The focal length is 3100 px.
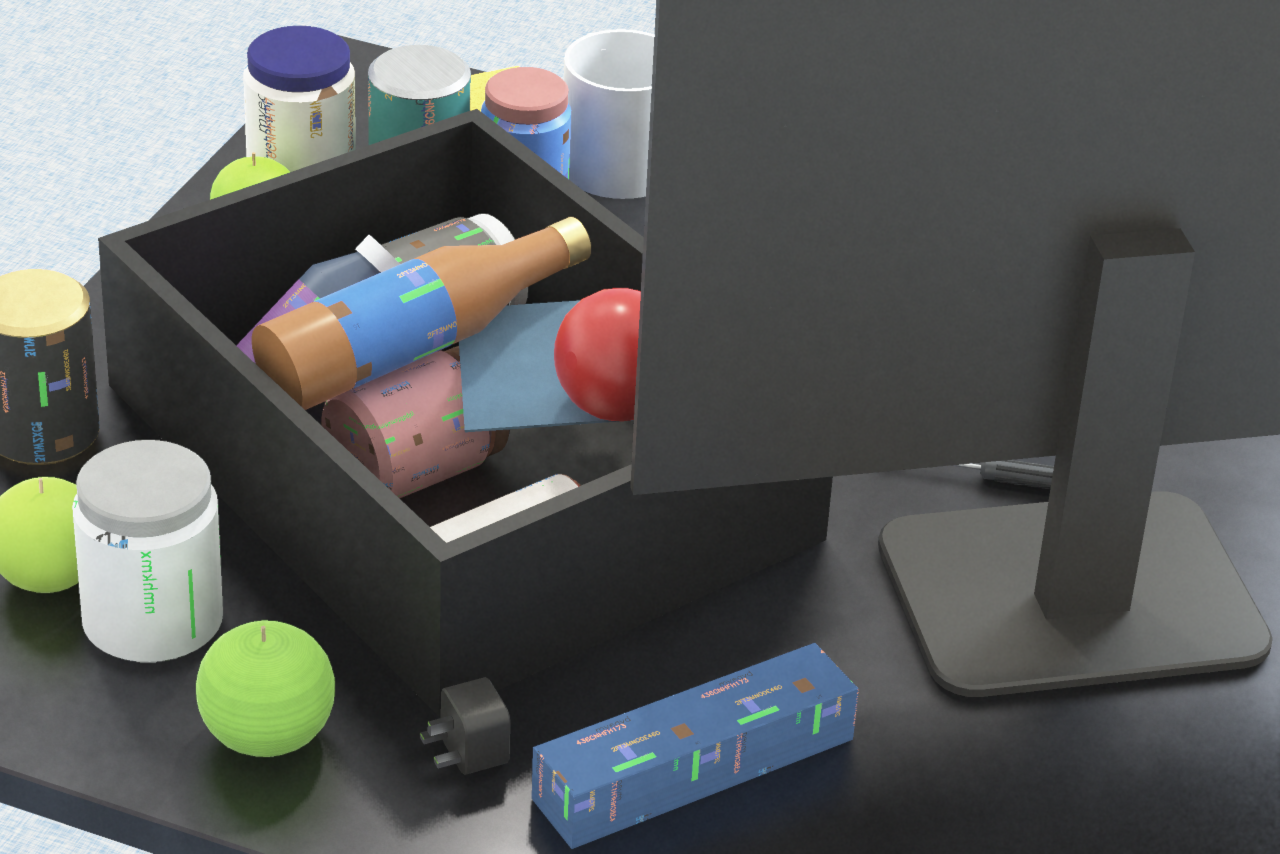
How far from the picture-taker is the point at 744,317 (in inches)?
69.74

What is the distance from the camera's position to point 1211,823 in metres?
1.80

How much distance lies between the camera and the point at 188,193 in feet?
7.51

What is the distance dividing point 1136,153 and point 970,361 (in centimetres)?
16.0

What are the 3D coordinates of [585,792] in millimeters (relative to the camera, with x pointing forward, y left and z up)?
(1741, 31, -206)

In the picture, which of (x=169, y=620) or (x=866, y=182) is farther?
(x=169, y=620)

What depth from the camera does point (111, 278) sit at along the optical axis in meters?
2.03

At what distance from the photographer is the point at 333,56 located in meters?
2.23

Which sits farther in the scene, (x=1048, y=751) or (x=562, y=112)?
(x=562, y=112)

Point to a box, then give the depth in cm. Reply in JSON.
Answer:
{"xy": [693, 744], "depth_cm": 177.6}

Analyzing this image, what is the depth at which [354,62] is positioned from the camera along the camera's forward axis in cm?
245.2

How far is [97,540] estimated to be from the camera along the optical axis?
1819 millimetres

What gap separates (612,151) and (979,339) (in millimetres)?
540

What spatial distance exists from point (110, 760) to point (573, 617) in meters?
0.29

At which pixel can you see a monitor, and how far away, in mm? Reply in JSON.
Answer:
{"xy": [976, 298], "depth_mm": 1798}

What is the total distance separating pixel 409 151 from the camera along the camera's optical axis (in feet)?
7.01

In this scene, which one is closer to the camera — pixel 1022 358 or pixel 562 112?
pixel 1022 358

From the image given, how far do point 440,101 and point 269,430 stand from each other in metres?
0.40

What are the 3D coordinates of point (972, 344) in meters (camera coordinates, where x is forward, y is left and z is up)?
(1.818, -0.195, 0.048)
